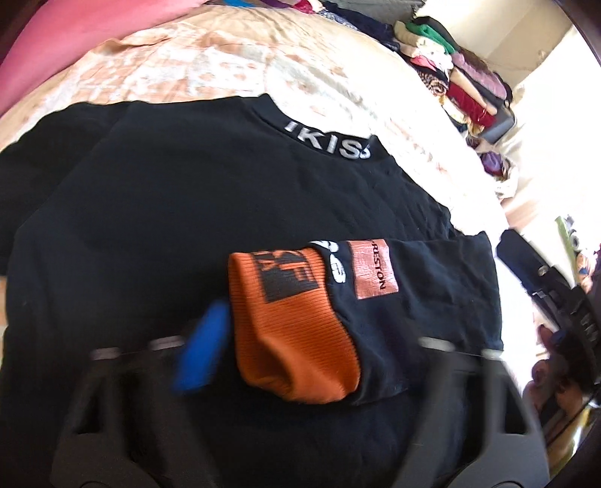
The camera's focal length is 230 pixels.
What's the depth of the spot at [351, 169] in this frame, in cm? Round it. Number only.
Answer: 20
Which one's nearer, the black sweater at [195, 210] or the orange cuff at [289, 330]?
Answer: orange cuff
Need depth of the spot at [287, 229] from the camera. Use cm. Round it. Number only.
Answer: 15
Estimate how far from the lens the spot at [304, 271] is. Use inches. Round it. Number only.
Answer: 4
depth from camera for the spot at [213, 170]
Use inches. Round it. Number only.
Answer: 6
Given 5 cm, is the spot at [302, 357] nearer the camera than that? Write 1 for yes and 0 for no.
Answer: 0
